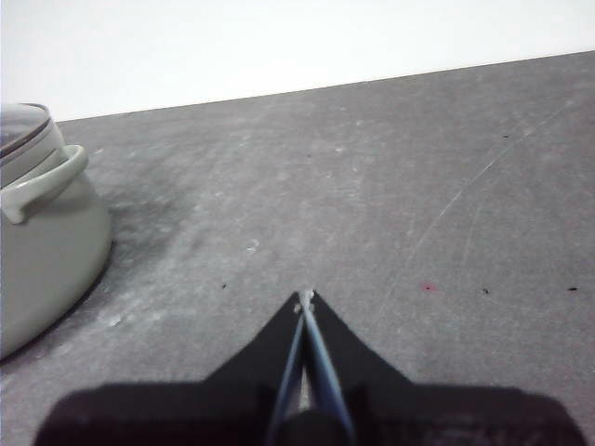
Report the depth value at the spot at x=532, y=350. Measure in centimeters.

About 24.0 centimeters.

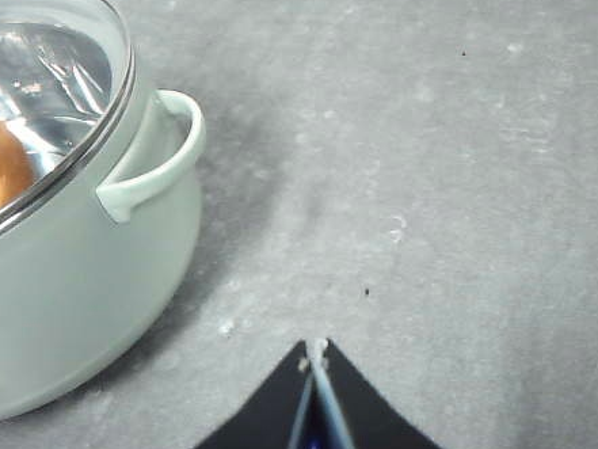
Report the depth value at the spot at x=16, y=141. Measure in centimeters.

About 37.1 centimeters.

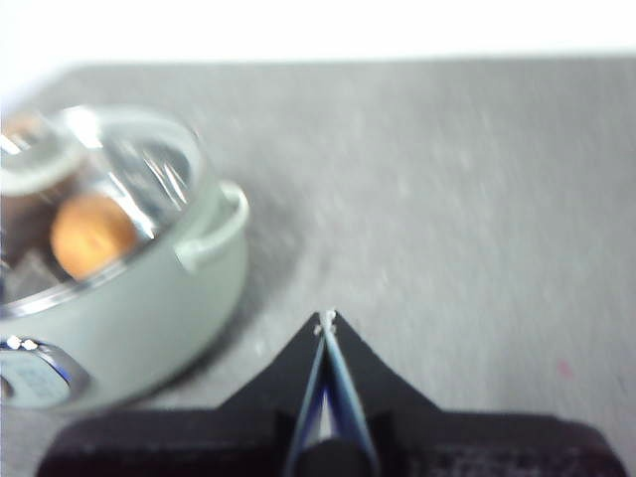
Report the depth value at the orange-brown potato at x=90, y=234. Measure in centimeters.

About 36.9 centimeters.

